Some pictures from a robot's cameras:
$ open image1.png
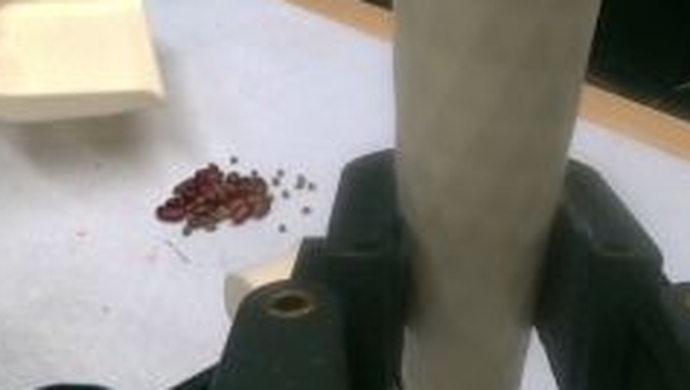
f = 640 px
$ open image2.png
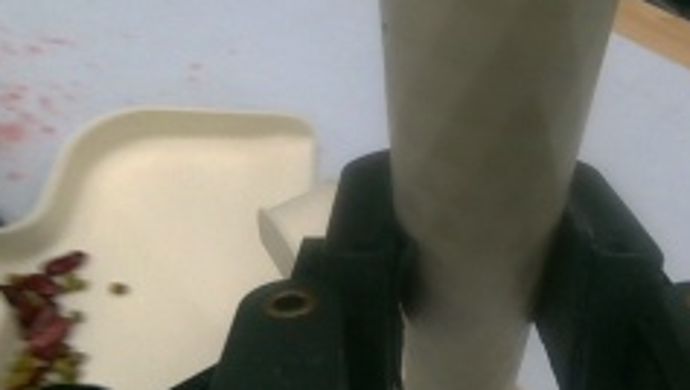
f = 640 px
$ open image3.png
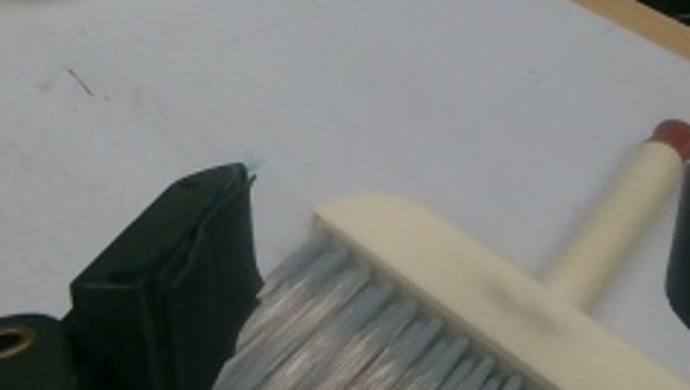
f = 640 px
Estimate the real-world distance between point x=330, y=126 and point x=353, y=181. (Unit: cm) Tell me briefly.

Looks like 3.5 centimeters.

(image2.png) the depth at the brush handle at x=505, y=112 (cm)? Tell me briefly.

Its depth is about 6.4 centimeters.

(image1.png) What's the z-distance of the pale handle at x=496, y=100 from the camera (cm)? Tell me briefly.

6.8 centimeters or so.

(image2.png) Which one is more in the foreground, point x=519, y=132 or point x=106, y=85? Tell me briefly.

Point x=519, y=132.

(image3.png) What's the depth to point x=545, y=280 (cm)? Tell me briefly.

Depth: 21.6 centimeters.

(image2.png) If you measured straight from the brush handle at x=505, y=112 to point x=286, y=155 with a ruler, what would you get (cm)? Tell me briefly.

That's roughly 24.3 centimeters.

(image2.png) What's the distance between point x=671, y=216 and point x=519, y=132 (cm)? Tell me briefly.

Roughly 25.7 centimeters in a straight line.

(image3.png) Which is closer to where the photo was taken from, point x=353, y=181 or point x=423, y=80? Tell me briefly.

Point x=353, y=181 is closer to the camera.

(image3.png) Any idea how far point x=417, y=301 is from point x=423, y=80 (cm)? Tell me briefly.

Best guess: 15.3 centimeters.

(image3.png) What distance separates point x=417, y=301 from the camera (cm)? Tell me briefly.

Estimated at 19.6 centimeters.

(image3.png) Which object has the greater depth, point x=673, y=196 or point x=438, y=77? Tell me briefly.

point x=438, y=77

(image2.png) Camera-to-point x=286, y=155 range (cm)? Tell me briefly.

Around 30.3 centimeters.

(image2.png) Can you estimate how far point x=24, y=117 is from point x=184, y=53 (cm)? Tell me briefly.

I'd say 8.9 centimeters.

